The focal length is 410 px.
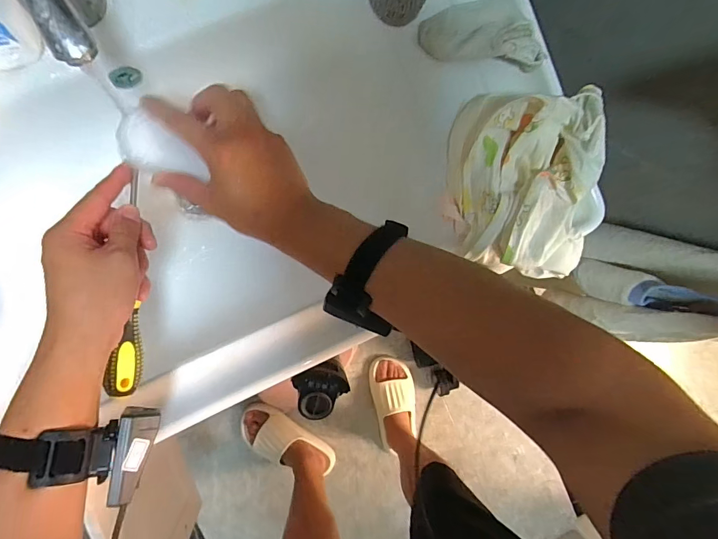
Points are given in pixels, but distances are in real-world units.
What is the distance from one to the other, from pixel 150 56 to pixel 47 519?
0.407 meters

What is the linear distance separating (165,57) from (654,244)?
24.70 inches

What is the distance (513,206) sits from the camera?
406 millimetres

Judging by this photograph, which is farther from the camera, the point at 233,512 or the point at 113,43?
the point at 233,512

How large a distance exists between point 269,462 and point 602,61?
1.147 metres

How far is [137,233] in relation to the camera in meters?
0.367

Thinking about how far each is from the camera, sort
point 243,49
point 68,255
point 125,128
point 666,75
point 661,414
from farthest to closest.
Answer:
point 666,75
point 243,49
point 125,128
point 68,255
point 661,414

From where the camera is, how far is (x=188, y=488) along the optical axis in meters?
0.794

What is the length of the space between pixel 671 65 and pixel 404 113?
0.319 m

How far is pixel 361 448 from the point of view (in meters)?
1.202

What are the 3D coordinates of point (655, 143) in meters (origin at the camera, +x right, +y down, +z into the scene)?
(0.370, -0.157, 0.504)

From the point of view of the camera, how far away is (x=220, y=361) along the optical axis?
417mm

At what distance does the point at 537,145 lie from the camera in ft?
1.308

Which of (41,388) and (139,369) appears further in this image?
(139,369)

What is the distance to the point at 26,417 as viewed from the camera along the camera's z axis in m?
0.279

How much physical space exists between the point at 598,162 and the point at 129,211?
17.00 inches

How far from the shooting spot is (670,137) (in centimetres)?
48.4

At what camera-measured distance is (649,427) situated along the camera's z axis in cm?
23.5

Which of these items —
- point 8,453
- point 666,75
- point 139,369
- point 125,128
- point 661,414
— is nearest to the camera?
point 661,414

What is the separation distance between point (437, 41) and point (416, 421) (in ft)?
3.559

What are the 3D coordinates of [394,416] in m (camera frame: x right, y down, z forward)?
(0.100, 0.415, 1.147)

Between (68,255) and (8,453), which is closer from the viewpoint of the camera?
(8,453)

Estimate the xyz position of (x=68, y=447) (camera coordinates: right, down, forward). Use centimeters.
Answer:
(-20.5, 12.6, 28.6)
